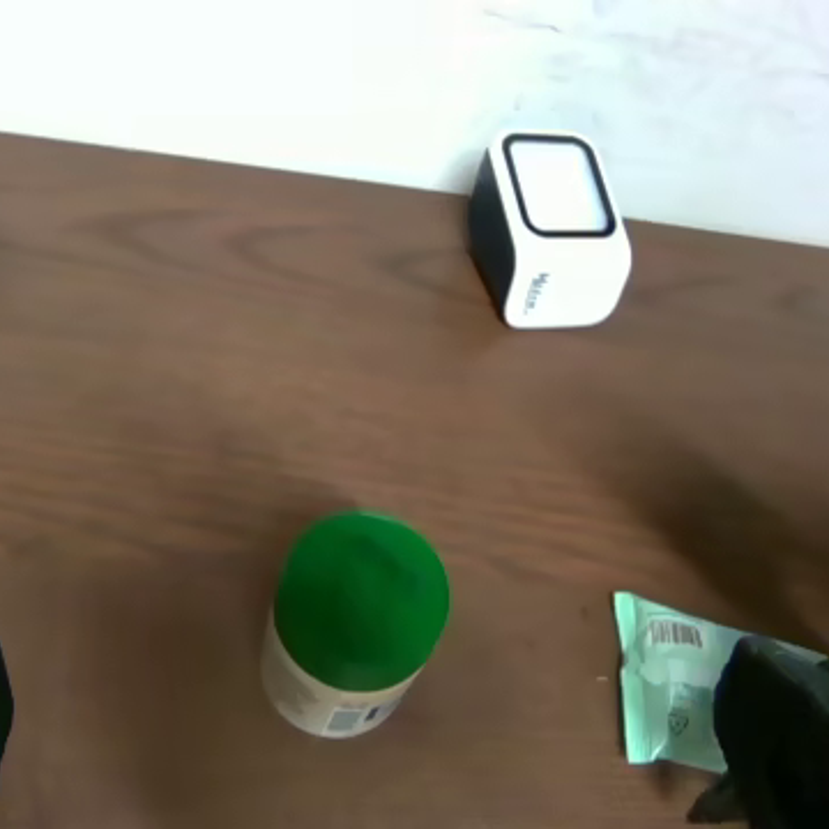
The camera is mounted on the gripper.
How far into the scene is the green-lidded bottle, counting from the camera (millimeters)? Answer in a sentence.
The green-lidded bottle is at a depth of 274 millimetres.

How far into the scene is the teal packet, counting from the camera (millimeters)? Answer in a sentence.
The teal packet is at a depth of 343 millimetres.

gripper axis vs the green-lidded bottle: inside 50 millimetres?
no

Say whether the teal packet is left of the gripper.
no

